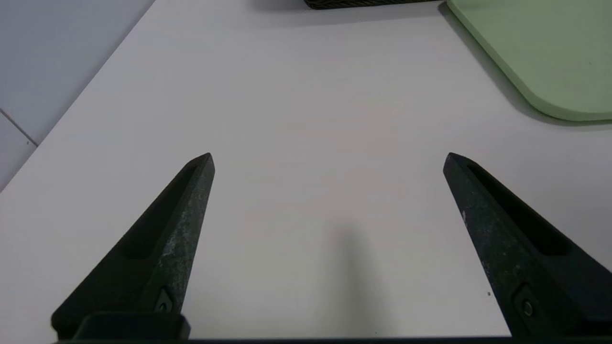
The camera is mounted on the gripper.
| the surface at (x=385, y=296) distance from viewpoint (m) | 0.169 |
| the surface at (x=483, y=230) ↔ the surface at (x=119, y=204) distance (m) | 0.231 |
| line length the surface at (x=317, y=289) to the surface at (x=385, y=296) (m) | 0.037 |
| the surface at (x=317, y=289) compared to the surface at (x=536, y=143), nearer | surface at (x=317, y=289) |
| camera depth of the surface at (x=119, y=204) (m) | 0.225 |
